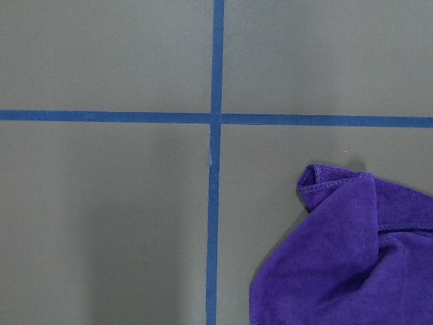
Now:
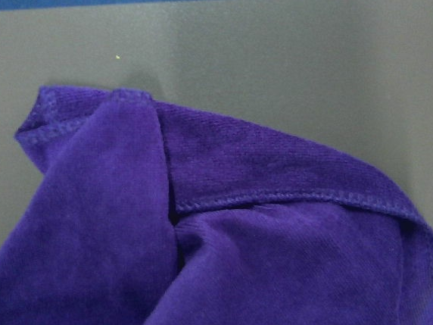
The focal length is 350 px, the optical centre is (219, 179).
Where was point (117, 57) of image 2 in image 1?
[345, 151]
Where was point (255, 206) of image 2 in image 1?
[414, 231]
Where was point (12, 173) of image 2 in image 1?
[288, 204]
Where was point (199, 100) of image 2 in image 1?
[385, 175]
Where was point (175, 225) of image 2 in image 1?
[378, 236]
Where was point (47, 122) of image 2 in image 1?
[317, 182]
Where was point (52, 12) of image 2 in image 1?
[316, 127]
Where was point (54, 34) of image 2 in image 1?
[316, 138]
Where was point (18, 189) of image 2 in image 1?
[290, 212]
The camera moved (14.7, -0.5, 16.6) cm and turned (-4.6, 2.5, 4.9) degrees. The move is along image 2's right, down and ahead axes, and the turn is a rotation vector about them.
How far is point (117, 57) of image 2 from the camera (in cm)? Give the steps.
Same point in image 1: (345, 151)
Lens distortion: small
With the camera's turn undone = (345, 151) rotated by (4.6, -2.5, -4.9) degrees = (325, 113)
Shift in x = 325 - 117 = 208 px
Pixels from centre = 325 - 219 = 106 px
Depth = (focal length * move right - pixels from centre * move ahead) / shift = (350 * 14.7 - 106 * 16.6) / 208 = (5145 - 1759.6) / 208 = 3385.4 / 208 = 16.3 cm
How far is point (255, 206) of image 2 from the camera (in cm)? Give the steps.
Same point in image 1: (414, 231)
Lens distortion: small
With the camera's turn undone = (414, 231) rotated by (4.6, -2.5, -4.9) degrees = (396, 186)
Shift in x = 396 - 255 = 141 px
Pixels from centre = 396 - 219 = 177 px
Depth = (focal length * move right - pixels from centre * move ahead) / shift = (350 * 14.7 - 177 * 16.6) / 141 = (5145 - 2938.2) / 141 = 2206.8 / 141 = 15.7 cm
